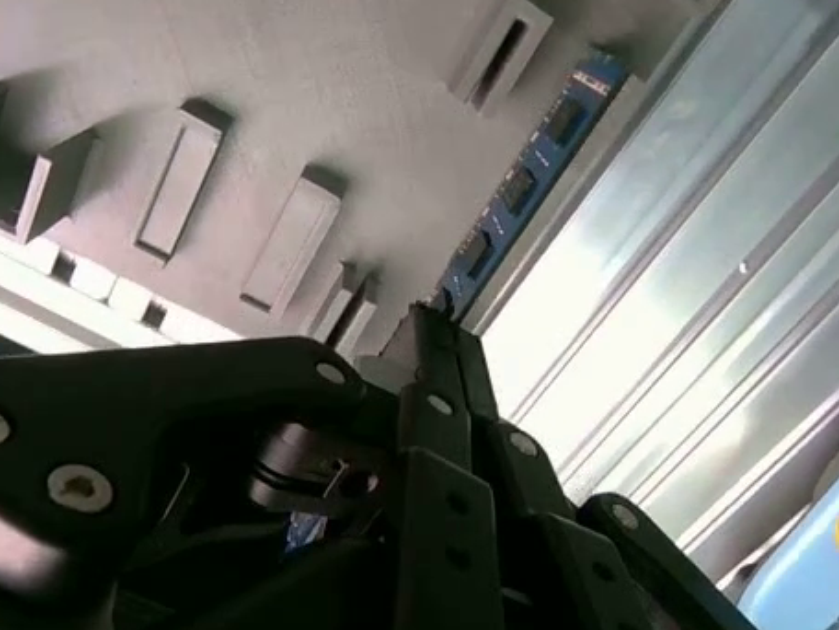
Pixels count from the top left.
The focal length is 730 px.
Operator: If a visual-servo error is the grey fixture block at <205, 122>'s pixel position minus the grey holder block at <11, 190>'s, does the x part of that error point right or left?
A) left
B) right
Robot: B)
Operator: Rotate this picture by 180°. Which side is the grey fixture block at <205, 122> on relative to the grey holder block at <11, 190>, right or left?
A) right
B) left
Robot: B)
